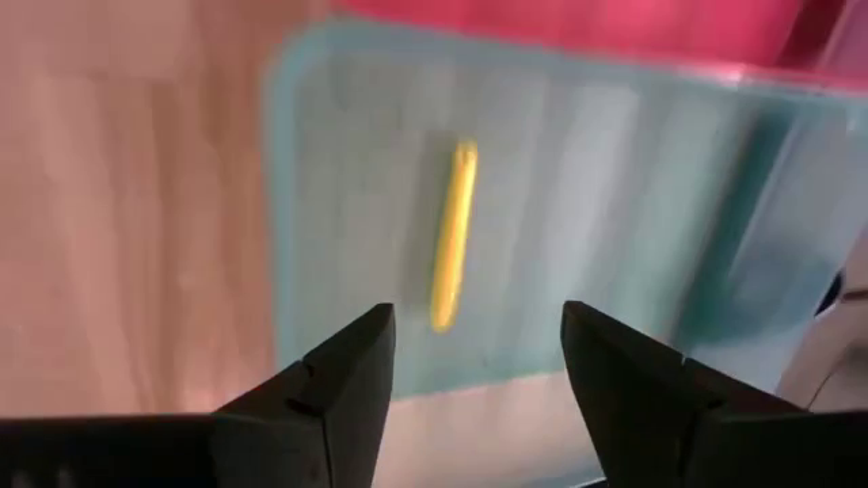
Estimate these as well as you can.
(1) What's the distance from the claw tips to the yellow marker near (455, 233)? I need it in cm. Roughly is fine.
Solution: 9 centimeters
